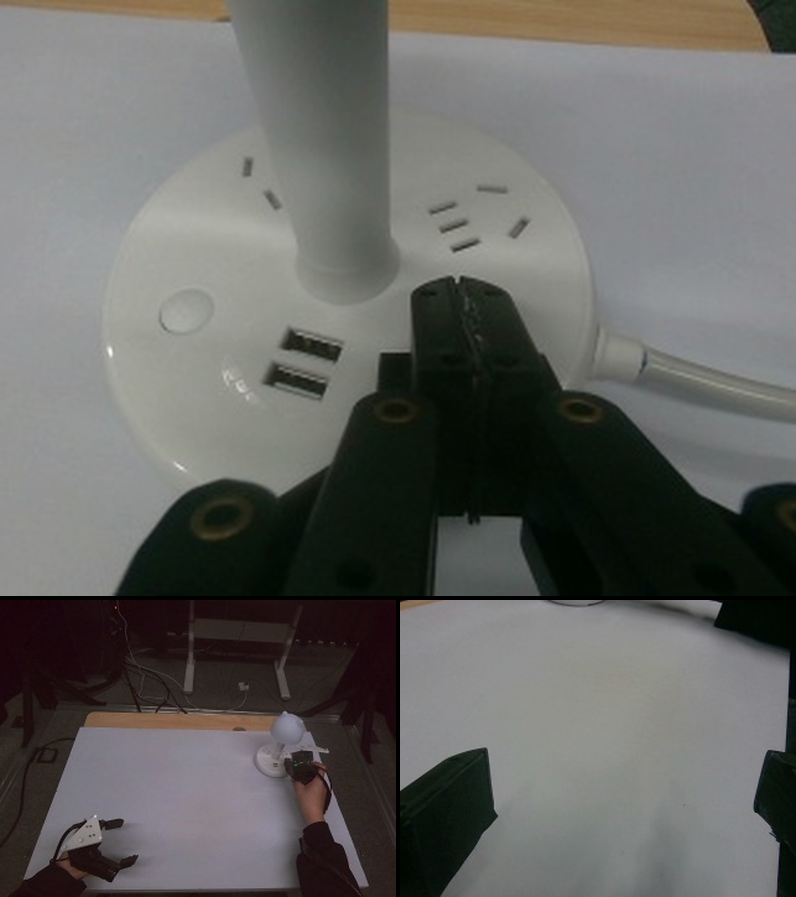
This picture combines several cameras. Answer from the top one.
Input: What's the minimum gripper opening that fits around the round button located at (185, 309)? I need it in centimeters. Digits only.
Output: 1.2
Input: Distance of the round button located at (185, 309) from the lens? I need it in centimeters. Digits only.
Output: 12.4
